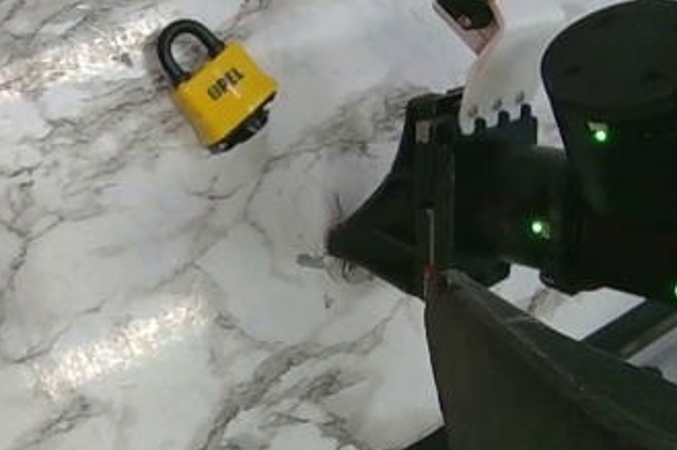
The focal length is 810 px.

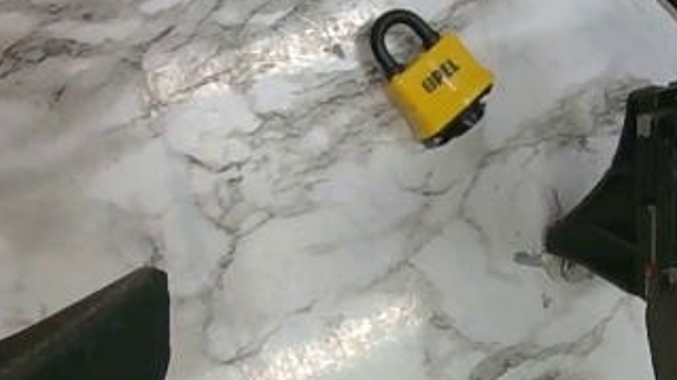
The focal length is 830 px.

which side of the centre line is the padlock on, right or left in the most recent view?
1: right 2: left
1: right
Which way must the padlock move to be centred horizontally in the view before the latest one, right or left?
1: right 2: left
1: right
